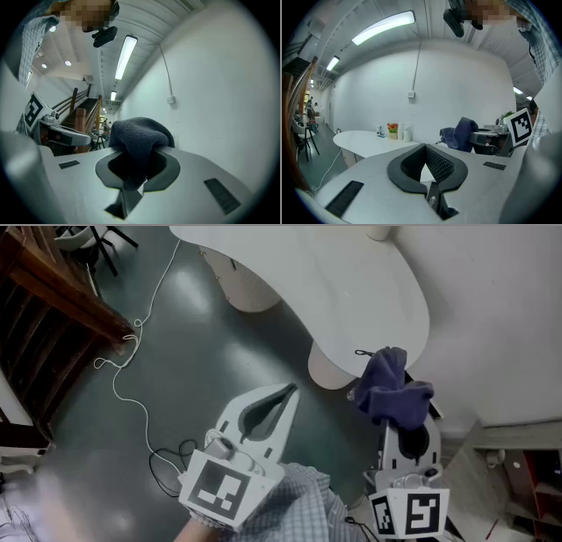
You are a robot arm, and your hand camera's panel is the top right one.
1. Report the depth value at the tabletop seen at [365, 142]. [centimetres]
50 centimetres.
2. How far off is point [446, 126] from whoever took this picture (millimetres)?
767 millimetres.
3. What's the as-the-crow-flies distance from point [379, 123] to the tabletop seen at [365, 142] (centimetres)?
41 centimetres.
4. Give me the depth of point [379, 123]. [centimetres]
89 centimetres.
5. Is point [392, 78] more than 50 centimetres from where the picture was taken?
Yep.
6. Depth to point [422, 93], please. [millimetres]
830 millimetres.
